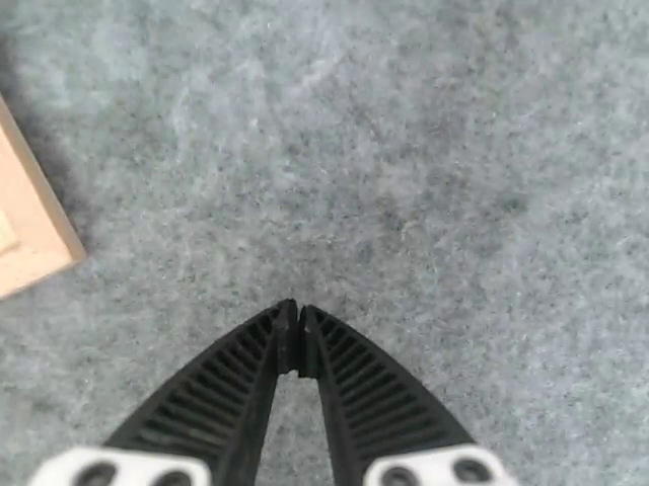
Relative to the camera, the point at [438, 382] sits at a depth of 15 centimeters.
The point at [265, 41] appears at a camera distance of 13 centimeters.
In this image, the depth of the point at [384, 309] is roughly 14 centimeters.
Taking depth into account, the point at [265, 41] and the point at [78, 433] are 13 centimeters apart.
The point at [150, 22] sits 13 centimeters from the camera.
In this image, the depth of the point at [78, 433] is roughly 14 centimeters.
